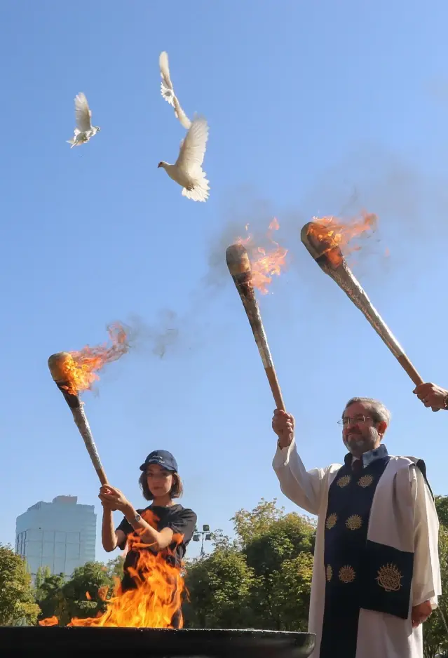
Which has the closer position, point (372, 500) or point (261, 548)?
point (372, 500)

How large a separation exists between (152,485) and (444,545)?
2135cm

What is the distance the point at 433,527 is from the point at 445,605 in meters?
19.3

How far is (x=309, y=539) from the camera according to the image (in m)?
34.0

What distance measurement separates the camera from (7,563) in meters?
34.3

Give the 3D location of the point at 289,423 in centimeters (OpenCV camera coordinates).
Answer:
(44, 64, 532)

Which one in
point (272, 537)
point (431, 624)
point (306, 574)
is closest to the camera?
point (431, 624)

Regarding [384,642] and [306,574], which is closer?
[384,642]

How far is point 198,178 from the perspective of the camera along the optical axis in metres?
6.25

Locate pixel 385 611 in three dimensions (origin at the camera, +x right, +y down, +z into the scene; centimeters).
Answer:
(98, 170, 472)

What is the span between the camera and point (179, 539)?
17.3 feet

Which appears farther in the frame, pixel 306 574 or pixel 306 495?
pixel 306 574

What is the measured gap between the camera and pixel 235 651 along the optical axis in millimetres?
2811

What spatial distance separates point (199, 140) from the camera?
6.30m

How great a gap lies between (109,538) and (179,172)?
2901mm

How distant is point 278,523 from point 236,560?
4.17 m

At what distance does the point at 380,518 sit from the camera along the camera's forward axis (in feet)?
16.3

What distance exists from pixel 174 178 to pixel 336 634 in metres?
3.64

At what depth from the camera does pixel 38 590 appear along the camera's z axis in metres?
46.5

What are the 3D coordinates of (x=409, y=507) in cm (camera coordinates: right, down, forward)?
(118, 113, 497)

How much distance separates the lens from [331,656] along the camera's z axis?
4.79 m

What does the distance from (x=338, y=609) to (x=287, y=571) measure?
26.1m

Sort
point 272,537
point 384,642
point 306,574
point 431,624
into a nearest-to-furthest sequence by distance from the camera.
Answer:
point 384,642
point 431,624
point 306,574
point 272,537
